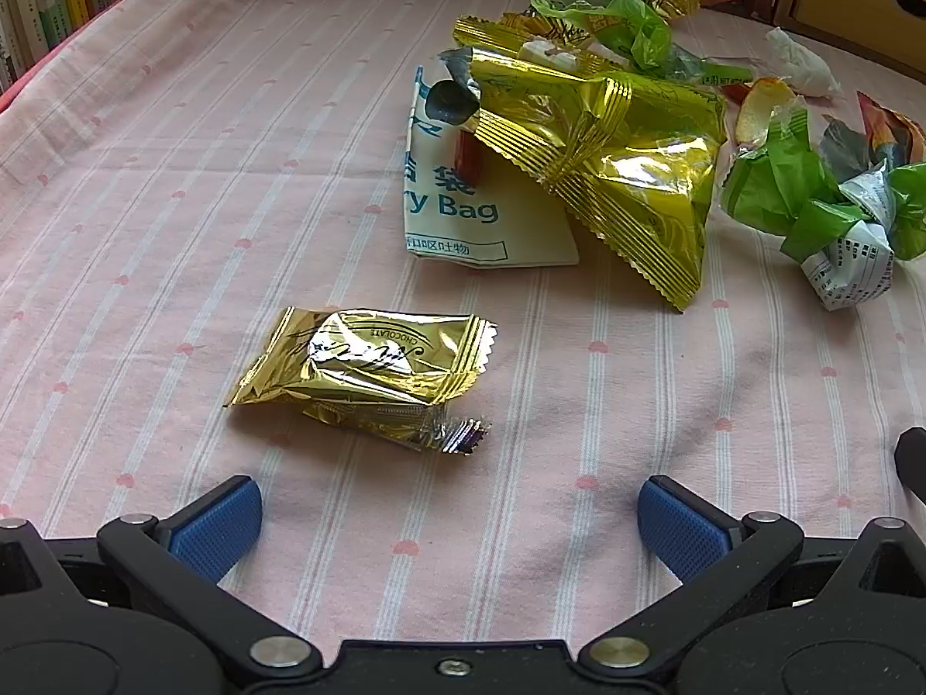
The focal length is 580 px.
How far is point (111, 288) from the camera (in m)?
0.199
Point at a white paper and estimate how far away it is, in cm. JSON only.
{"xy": [497, 224], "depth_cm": 21.0}
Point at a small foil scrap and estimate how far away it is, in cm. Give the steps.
Position in the image: (386, 375)
Edge pixels: (357, 427), (365, 309)
Span in pixels = √((365 - 357)² + (427 - 309)²) = 118 px
True span ≈ 3.4 cm
Distance from the camera = focal length × true span / span in pixels = 580 × 3.4 / 118 = 16.7 cm
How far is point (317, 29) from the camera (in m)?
0.329
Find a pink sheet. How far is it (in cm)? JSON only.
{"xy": [46, 343], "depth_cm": 18.4}
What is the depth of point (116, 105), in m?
0.270
